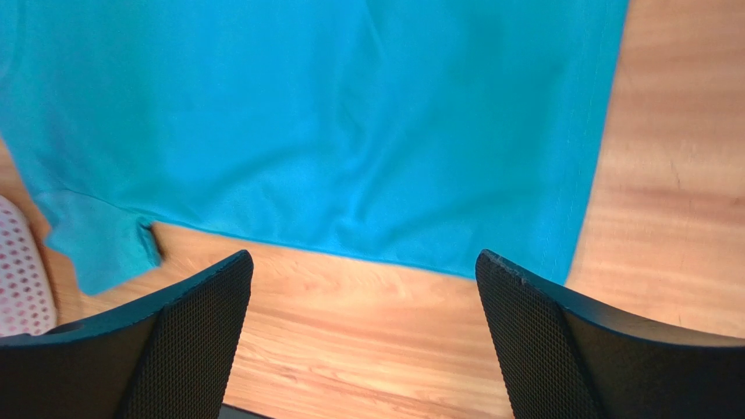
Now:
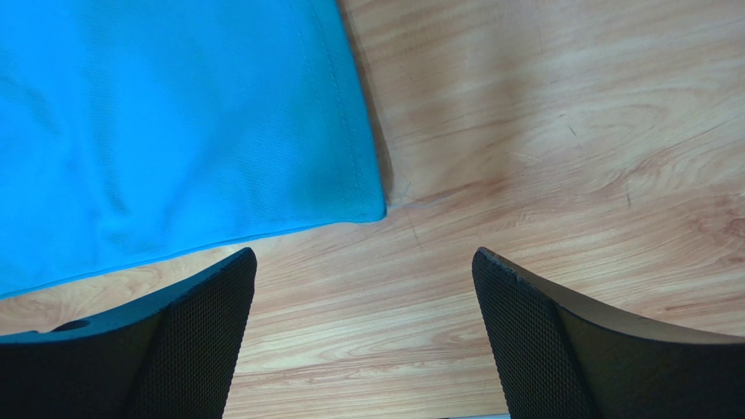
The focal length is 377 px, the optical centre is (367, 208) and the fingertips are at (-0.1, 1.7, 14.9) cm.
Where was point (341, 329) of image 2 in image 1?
[447, 379]
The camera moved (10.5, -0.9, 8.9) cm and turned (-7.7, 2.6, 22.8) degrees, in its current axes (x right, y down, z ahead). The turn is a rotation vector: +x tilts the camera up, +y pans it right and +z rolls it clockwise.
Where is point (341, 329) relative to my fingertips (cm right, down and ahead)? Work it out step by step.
Match in image 1: (447, 379)
Lens distortion: small
Corrected for the turn = (447, 379) rotated by (7.7, -2.6, -22.8) degrees = (474, 283)
Shift in x = 474 − 341 = 133 px
Pixels from centre = 474 − 367 = 107 px
Depth = (focal length × move right − pixels from centre × move ahead) / shift = (377 × 10.5 − 107 × 8.9) / 133 = (3958.5 − 952.3) / 133 = 3006.2 / 133 = 22.6 cm
Right of the camera = (x − centre x) × depth / focal length = (341 − 367) × 22.6 / 377 = -1.6 cm
Down from the camera = (y − centre y) × depth / focal length = (329 − 208) × 22.6 / 377 = 7.3 cm
Offset = (right, down, depth) − fingertips = (-1.6, 7.3, 22.6) − (-0.1, 1.7, 14.9) = (-1.5, 5.6, 7.7) cm
Between the fingers? no
